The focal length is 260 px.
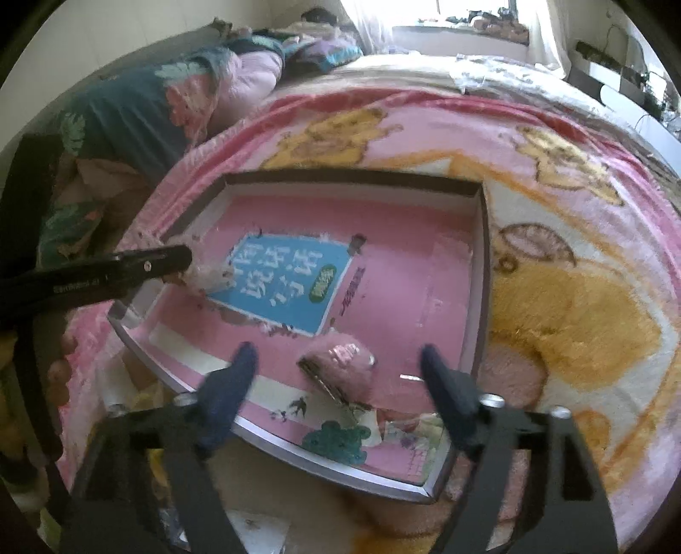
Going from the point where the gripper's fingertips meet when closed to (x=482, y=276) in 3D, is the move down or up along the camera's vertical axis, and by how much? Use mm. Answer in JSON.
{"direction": "up", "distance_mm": 39}

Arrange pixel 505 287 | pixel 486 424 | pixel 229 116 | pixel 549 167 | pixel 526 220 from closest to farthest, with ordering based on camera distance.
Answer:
pixel 486 424 → pixel 505 287 → pixel 526 220 → pixel 549 167 → pixel 229 116

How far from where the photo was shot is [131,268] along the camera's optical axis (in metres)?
0.110

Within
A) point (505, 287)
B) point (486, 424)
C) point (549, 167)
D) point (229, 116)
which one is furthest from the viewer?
point (229, 116)

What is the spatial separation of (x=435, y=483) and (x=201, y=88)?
632 mm

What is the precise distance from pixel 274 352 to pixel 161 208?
1.208 ft

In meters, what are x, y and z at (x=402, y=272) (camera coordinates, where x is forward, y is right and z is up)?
(0.190, 0.048, 0.006)

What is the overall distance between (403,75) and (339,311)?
85.2cm

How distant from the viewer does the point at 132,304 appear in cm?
21.0

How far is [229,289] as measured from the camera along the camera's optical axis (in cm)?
21.4

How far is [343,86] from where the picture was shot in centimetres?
64.4

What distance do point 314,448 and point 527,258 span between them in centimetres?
21.3

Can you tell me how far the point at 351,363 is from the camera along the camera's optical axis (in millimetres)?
125

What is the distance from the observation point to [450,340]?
0.150 meters

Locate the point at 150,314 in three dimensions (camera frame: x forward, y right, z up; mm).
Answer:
(221, -196, -36)

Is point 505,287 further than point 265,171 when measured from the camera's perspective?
No

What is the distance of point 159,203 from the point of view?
364 mm

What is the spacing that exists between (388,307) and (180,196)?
39.6cm

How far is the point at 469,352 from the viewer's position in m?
0.127

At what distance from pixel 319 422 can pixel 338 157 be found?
306mm

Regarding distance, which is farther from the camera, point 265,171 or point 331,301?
point 265,171

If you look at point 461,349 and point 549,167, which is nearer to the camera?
point 461,349

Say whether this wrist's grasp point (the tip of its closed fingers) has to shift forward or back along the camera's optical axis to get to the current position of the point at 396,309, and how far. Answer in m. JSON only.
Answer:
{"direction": "forward", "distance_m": 0.044}

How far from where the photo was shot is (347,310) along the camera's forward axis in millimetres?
179

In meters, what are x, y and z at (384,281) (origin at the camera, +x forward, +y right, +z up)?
(0.188, 0.034, -0.001)

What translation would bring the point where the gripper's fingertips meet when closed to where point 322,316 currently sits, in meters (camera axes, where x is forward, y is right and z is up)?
(0.051, -0.012, 0.011)

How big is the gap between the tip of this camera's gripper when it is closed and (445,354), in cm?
6.7
